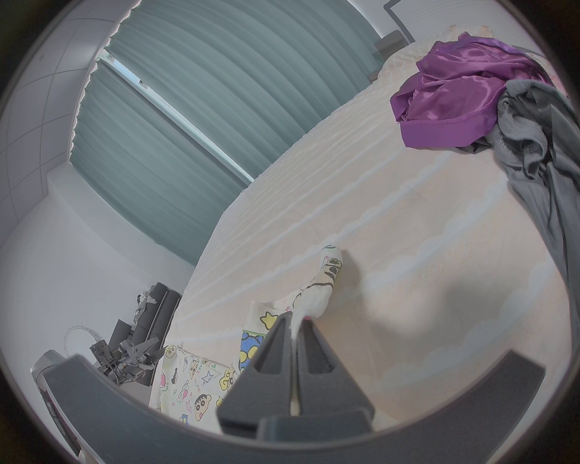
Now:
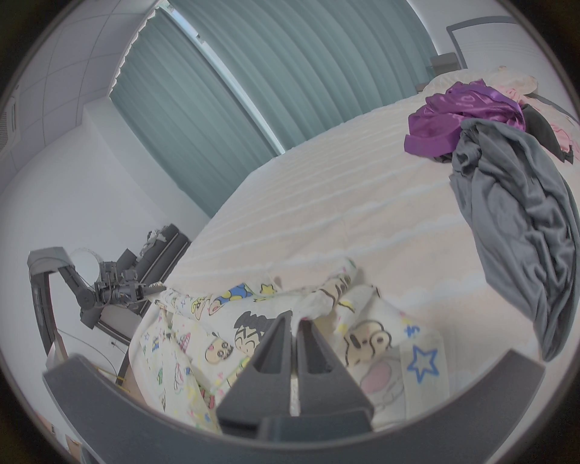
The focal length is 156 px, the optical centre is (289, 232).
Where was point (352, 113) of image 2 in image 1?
[311, 122]
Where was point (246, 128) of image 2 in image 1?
[208, 166]
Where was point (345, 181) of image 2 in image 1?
[336, 215]
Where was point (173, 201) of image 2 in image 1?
[154, 258]
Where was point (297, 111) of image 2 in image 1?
[255, 136]
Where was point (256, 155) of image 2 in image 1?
[226, 191]
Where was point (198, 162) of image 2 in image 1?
[169, 213]
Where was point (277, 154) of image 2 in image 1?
[247, 184]
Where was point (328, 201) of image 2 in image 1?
[319, 259]
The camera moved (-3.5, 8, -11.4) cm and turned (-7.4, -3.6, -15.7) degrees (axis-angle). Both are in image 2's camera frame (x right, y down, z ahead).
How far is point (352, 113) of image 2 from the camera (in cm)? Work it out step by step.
In image 1: (311, 122)
Lens distortion: too large to triangulate
Depth by eye ~ 108.3 cm
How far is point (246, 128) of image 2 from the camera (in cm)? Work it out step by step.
In image 1: (208, 166)
Lens distortion: too large to triangulate
Depth by eye ~ 134.2 cm
